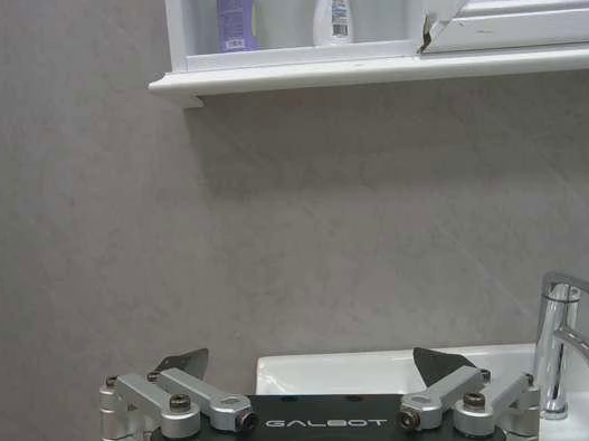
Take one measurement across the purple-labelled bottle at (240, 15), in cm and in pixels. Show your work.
Real span ≈ 4.1 cm
Edge pixels: (219, 17), (253, 15)
Apparent span = √((253 - 219)² + (17 - 15)²) = 34 px
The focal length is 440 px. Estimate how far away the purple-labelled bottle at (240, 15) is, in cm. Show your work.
Distance from the camera = focal length · real span / apparent span = 440 · 4.1 / 34 = 53.1 cm
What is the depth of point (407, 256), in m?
0.63
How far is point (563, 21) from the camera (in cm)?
45.7
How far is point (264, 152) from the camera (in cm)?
60.8
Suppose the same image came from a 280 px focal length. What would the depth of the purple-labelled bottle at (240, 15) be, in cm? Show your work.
Distance from the camera = focal length · real span / apparent span = 280 · 4.1 / 34 = 33.8 cm
